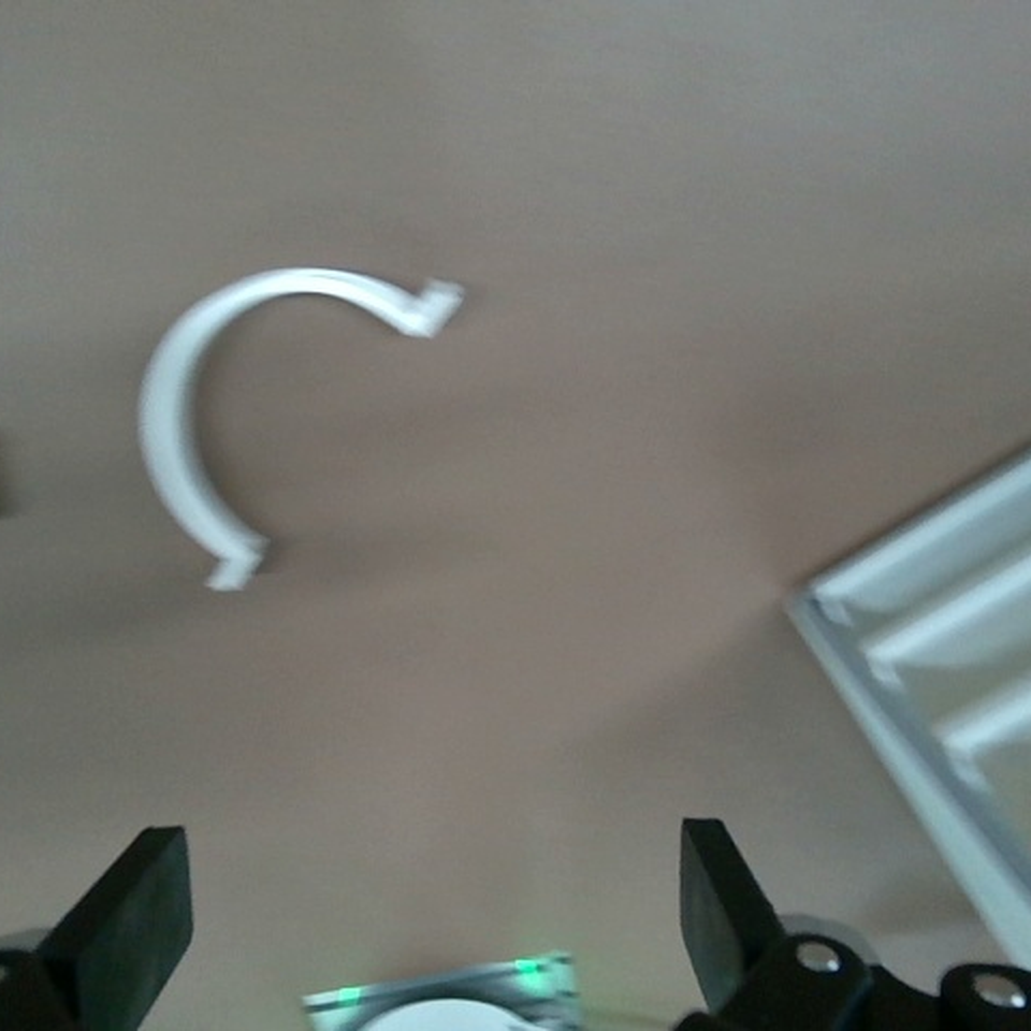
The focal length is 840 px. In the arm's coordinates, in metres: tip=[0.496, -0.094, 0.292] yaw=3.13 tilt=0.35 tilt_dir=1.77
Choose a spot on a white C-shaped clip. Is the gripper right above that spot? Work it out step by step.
White C-shaped clip: pixel (172, 374)
Spot straight below the gripper: (426, 408)
Offset right in the image ≈ -0.121 m
Offset up in the image ≈ 0.028 m
Image right, in the arm's axes = (cos(yaw), sin(yaw)) = (cos(3.13), sin(3.13)) = (-1.000, 0.012)
Image up, in the arm's axes = (-sin(yaw), cos(yaw)) = (-0.012, -1.000)
Move = offset right × image right + offset up × image up = -0.121 × (-1.000, 0.012) + 0.028 × (-0.012, -1.000) = (0.121, -0.029) m
New position = tip + move = (0.496, -0.094) + (0.121, -0.029) = (0.617, -0.123) m
Length of the move = √(0.121² + (-0.029)²) = 0.124 m
Lined up (within 0.02 m)? 0.124 ≥ 0.02, so no
